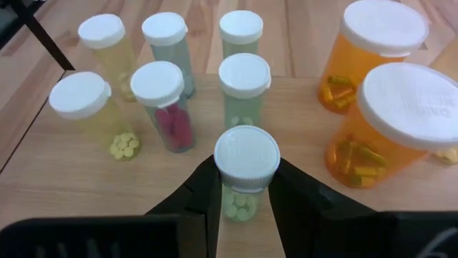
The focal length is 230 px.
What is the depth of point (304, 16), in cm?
32.1
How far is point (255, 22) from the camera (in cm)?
14.0
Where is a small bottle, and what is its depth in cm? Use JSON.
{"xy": [81, 102], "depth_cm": 11.1}
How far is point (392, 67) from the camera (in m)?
0.109
